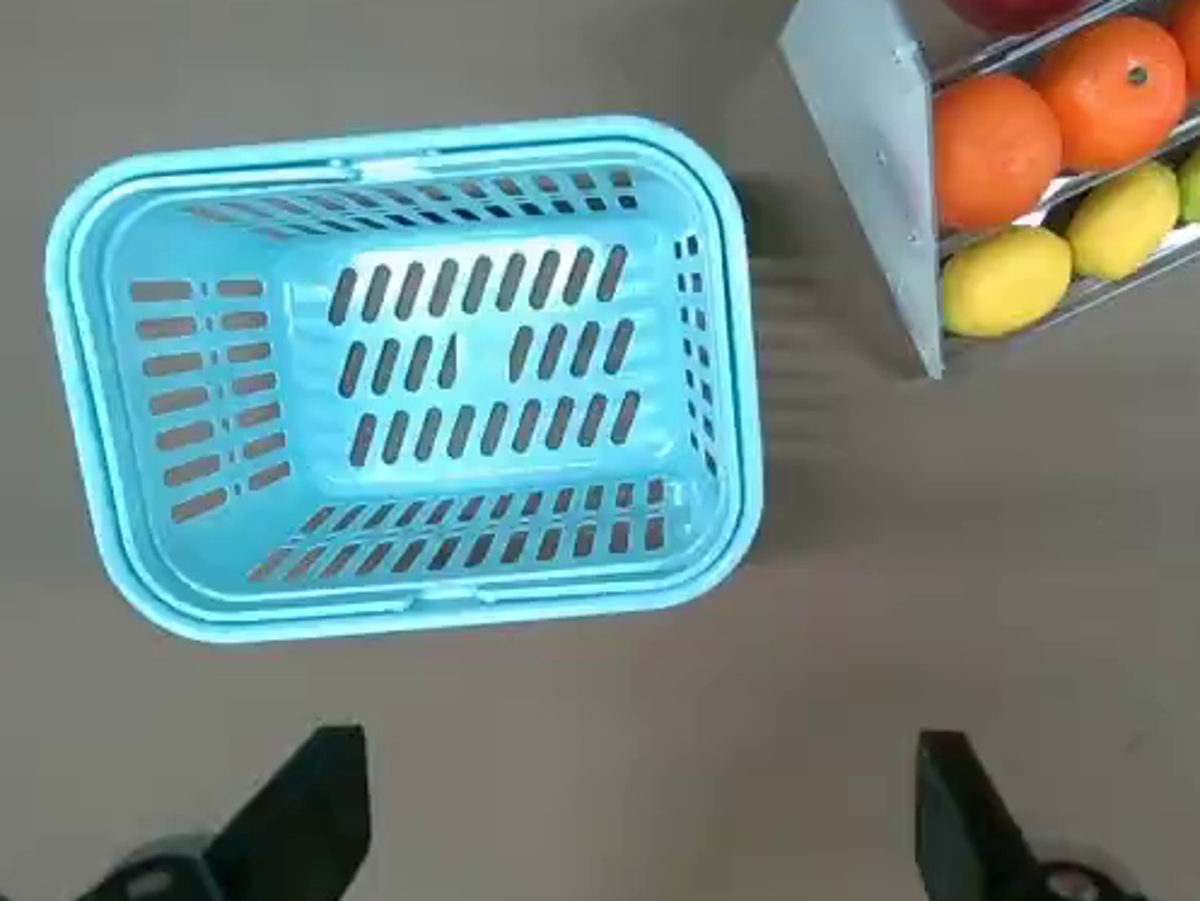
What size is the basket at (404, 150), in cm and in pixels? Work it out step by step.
True size ≈ 31.9 cm
Edges: (69, 408), (753, 353)
Size in the image = √((753 − 69)² + (408 − 353)²) = 686 px
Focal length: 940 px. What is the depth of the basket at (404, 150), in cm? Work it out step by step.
Depth = focal length × true size / size in the image = 940 × 31.9 / 686 = 43.7 cm
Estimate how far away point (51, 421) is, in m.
0.612
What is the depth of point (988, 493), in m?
0.639
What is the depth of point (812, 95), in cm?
57.0
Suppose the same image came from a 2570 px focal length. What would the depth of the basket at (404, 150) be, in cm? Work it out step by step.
Depth = focal length × true size / size in the image = 2570 × 31.9 / 686 = 119.5 cm
